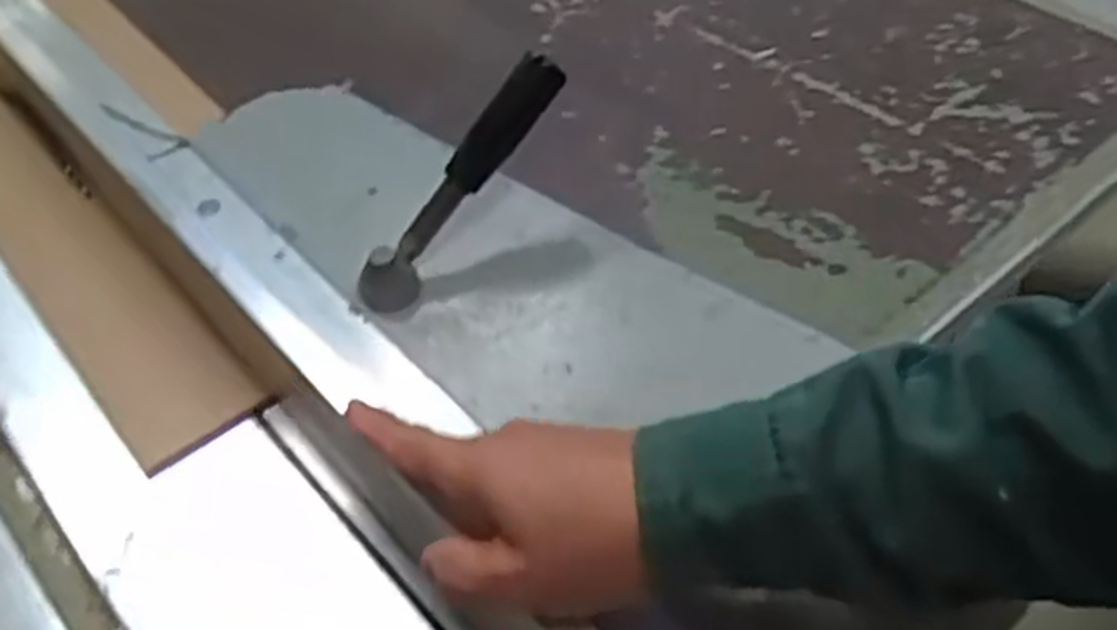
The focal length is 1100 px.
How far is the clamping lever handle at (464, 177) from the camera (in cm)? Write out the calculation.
Opposite edges: (545, 56), (370, 310)
Actual size ≈ 16.0 cm
Size in pixels = sqrt((545 - 370)^2 + (310 - 56)^2) = 308 px
Distance = focal length * actual size / size in pixels = 1100 * 16.0 / 308 = 57.1 cm
